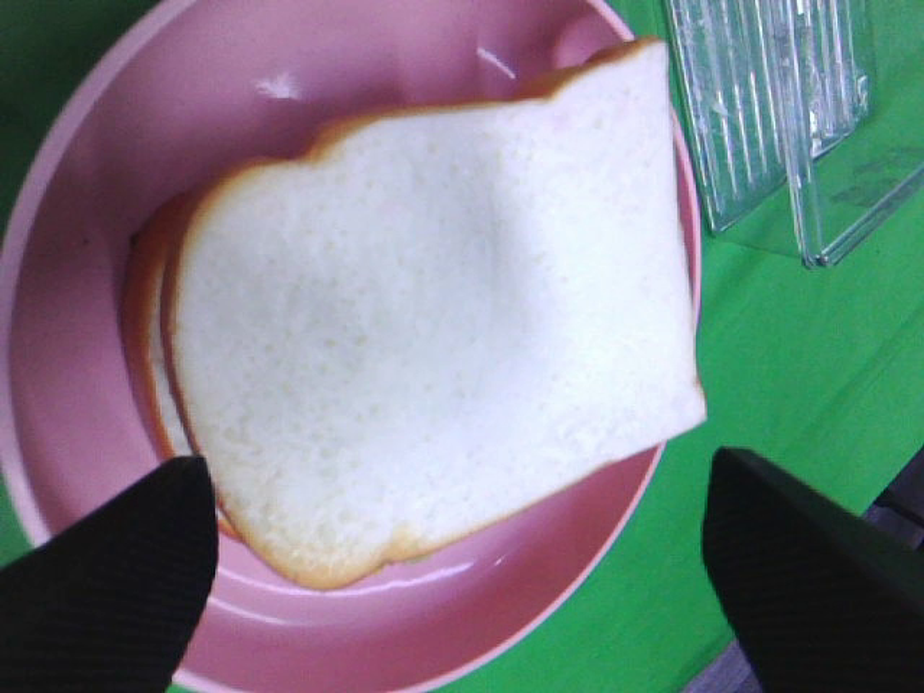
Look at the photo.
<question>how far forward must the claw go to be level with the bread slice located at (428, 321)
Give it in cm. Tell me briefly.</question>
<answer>Estimated 4cm.</answer>
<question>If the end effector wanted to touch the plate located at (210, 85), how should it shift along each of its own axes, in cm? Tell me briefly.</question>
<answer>Shift 5cm left, 6cm up and 7cm forward.</answer>
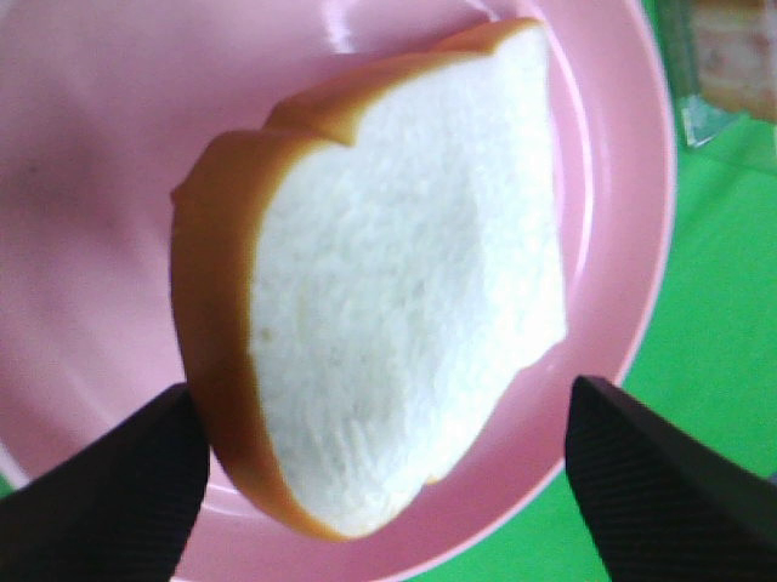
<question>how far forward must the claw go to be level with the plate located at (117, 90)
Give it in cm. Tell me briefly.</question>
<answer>Estimated 4cm.</answer>
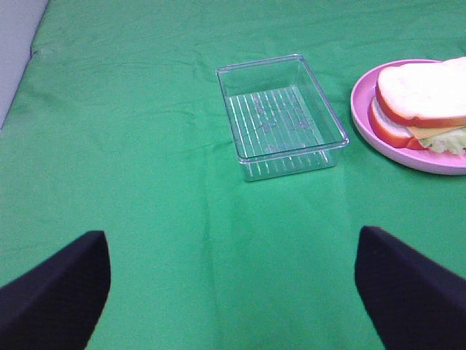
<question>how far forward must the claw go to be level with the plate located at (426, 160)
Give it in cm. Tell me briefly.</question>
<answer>Estimated 29cm.</answer>
